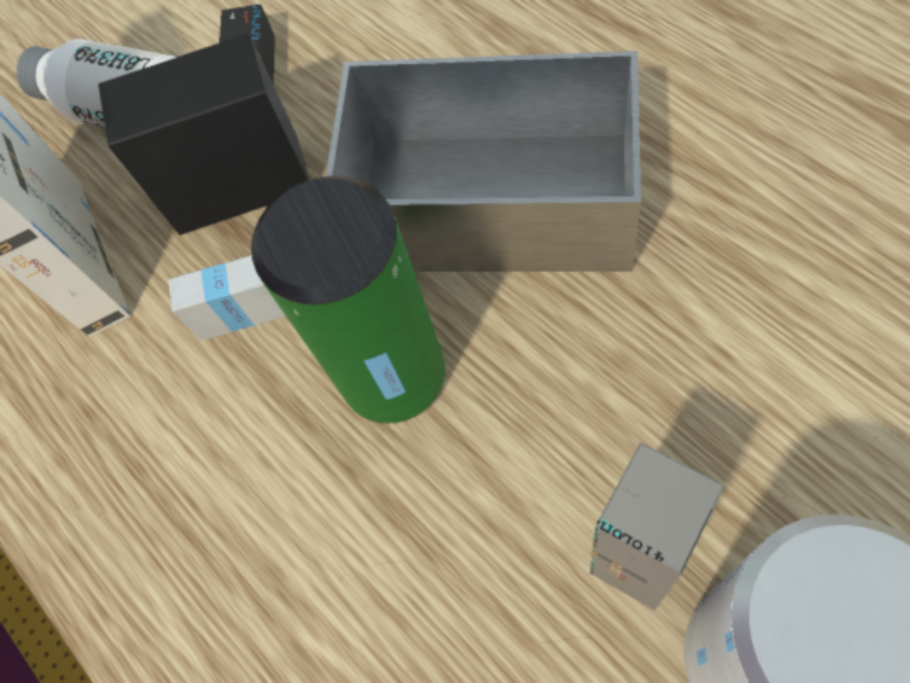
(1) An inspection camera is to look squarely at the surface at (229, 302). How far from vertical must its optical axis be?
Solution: 89°.
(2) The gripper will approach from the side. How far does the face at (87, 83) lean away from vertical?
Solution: 55°.
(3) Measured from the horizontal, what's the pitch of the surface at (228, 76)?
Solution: 0°.
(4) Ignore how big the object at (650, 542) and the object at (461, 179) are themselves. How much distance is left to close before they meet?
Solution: 12.0 cm.
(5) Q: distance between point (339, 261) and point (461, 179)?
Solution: 18.3 cm.
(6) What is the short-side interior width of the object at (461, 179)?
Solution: 8.0 cm.
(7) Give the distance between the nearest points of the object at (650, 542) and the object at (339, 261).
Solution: 10.1 cm.
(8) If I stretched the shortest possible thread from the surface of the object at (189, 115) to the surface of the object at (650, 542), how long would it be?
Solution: 24.1 cm.
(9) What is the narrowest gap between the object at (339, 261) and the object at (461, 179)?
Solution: 3.2 cm.
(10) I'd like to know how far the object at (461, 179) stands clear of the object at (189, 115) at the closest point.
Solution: 2.9 cm.
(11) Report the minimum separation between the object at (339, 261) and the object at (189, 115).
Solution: 9.8 cm.
